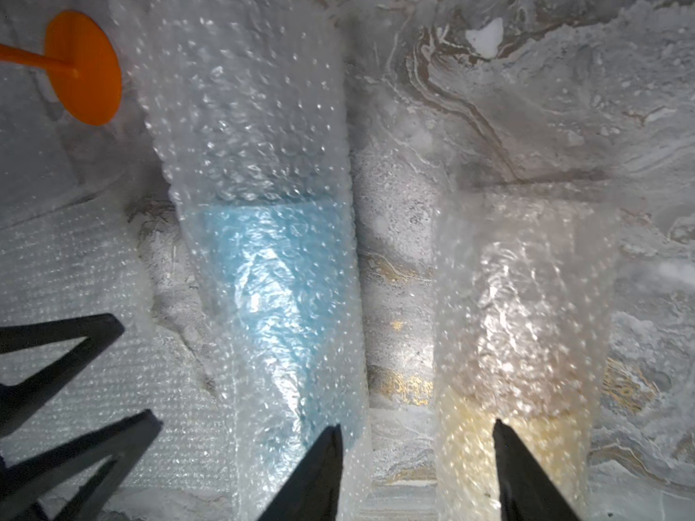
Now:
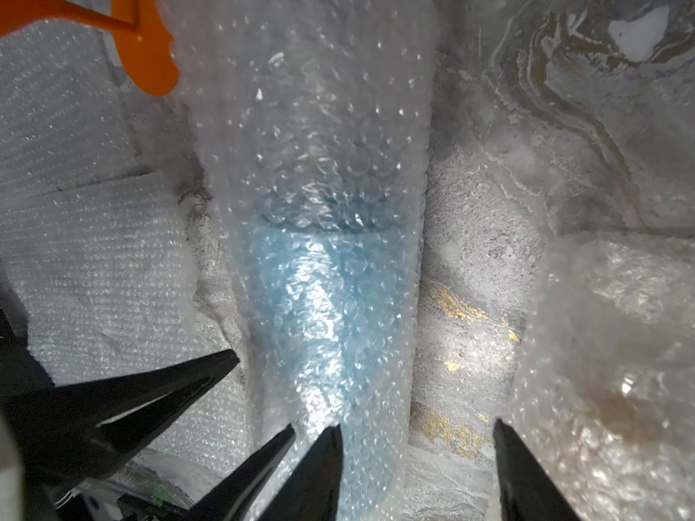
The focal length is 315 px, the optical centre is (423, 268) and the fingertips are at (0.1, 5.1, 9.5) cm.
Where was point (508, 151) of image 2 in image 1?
[411, 135]
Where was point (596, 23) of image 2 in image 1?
[456, 32]
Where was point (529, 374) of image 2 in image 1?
[445, 302]
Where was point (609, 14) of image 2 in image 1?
[464, 25]
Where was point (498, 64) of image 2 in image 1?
[392, 69]
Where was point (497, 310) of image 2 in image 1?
[424, 267]
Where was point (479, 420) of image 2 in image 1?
[426, 368]
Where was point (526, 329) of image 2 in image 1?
[439, 270]
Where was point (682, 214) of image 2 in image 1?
[540, 165]
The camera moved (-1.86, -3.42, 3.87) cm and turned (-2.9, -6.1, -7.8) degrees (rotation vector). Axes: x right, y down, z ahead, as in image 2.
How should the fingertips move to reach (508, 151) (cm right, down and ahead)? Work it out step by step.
In image 1: (411, 135)
Lens distortion: small
Corrected for the turn = (411, 135) rotated by (2.9, 6.1, 7.8) degrees = (464, 117)
Shift in x = 464 − 508 = -44 px
Pixels from centre = 464 − 423 = 41 px
Depth = (focal length × move right − pixels from centre × move ahead) / shift = (315 × (-1.86) − 41 × 3.87) / (-44) = (-585.9 − 158.67) / (-44) = -744.57 / (-44) = 16.9 cm
Right of the camera ≈ 4.6 cm
Down from the camera ≈ -5.8 cm
Offset = (right, down, depth) − fingertips = (4.6, -5.8, 16.9) − (0.1, 5.1, 9.5) = (4.5, -10.9, 7.4) cm
If I closed now, would that point be between the fingertips? no
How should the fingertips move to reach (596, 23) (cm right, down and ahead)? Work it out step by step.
In image 1: (456, 32)
Lens distortion: small
Corrected for the turn = (456, 32) rotated by (2.9, 6.1, 7.8) degrees = (528, 10)
Shift in x = 528 − 596 = -68 px
Pixels from centre = 528 − 423 = 105 px
Depth = (focal length × move right − pixels from centre × move ahead) / shift = (315 × (-1.86) − 105 × 3.87) / (-68) = (-585.9 − 406.35) / (-68) = -992.25 / (-68) = 14.6 cm
Right of the camera ≈ 8.1 cm
Down from the camera ≈ -10.6 cm
Offset = (right, down, depth) − fingertips = (8.1, -10.6, 14.6) − (0.1, 5.1, 9.5) = (8.0, -15.7, 5.1) cm
If I closed now, would that point be between the fingertips? no
